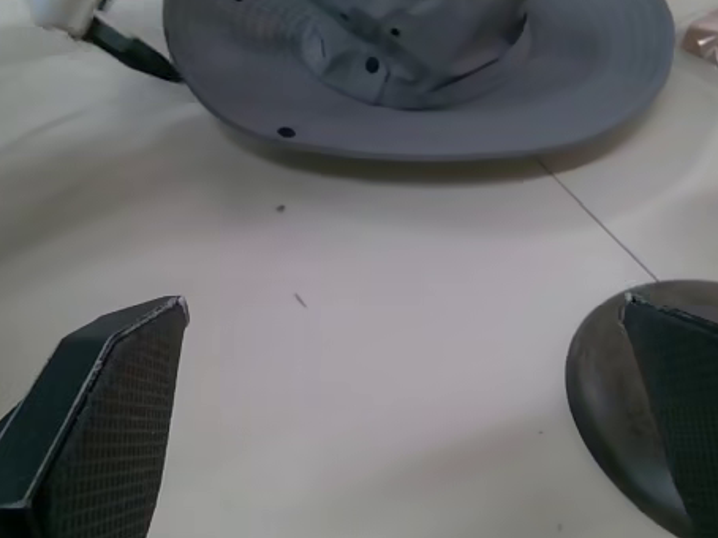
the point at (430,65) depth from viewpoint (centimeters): 38.9
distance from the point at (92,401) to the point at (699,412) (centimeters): 7.7
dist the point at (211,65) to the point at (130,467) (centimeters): 37.7
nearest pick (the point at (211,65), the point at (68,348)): point at (68,348)
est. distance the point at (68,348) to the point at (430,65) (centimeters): 35.2
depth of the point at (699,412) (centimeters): 8.5
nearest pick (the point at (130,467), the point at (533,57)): point at (130,467)
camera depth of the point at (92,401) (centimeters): 6.4
